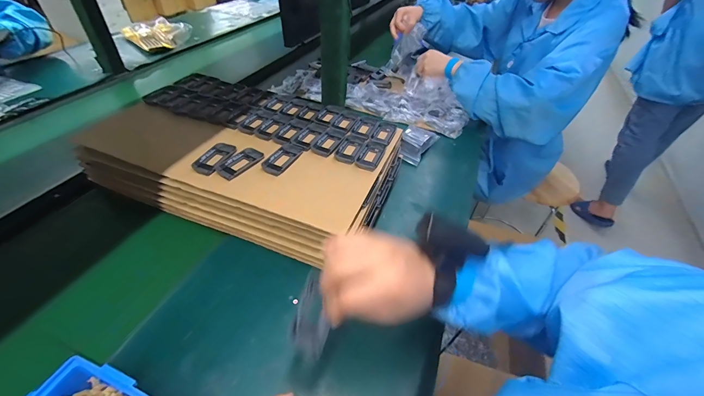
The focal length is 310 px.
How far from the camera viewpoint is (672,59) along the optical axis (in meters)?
1.169

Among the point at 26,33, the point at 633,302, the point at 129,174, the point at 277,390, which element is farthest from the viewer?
the point at 26,33

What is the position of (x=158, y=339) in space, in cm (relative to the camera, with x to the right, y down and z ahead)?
(-24.0, 17.5, 38.3)

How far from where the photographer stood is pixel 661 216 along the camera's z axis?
143.0 centimetres

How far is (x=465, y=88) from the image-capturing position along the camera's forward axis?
0.738 m

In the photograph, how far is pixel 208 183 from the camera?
1.523 feet

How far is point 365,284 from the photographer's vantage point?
10.96 inches

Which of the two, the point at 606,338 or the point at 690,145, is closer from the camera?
the point at 606,338

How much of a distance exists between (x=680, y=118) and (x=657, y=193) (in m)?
0.352

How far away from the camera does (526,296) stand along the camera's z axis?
1.066 feet

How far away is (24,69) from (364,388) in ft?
4.203

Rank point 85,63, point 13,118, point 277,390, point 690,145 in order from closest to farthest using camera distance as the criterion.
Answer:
point 277,390, point 13,118, point 85,63, point 690,145

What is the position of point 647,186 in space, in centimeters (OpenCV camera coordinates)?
(137.5, -5.4, 143.5)

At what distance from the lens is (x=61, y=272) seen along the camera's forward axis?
20.49 inches

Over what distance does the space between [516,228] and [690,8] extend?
998 millimetres

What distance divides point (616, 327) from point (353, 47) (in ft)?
6.852

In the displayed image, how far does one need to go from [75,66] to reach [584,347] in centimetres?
144.6

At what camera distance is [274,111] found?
62.2 centimetres

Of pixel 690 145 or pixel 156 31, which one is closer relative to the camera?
pixel 156 31

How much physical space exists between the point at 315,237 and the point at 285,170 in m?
0.130

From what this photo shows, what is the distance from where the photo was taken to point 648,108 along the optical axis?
127.2cm

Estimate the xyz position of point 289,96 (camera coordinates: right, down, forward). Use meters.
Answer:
(-0.170, -0.274, 0.835)

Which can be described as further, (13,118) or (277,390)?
(13,118)
